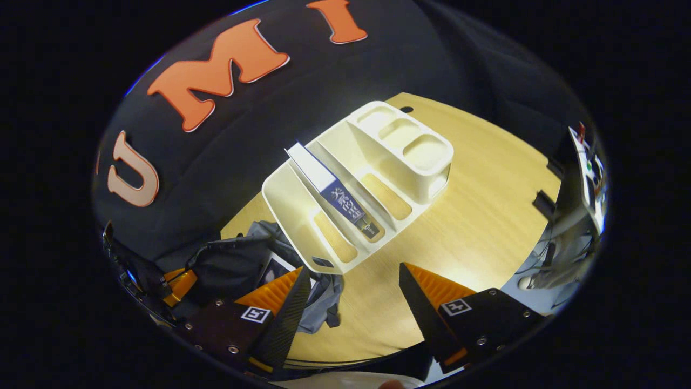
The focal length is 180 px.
Operator: Estimate depth: point (202, 189). No need to be exact.
Robot: 44 cm
Operator: How far is point (393, 74) beyond point (378, 237) as seen from the camera? No need to be exact.
Robot: 13 cm
Operator: How far is point (397, 110) from where the picture was taken? No need to be exact.
Robot: 31 cm
Operator: What distance is there between point (378, 237) and point (383, 295)? No need to be exact.
Robot: 15 cm
Operator: Where along the depth axis is point (298, 106), counting from the camera? No need to be exact.
Robot: 45 cm
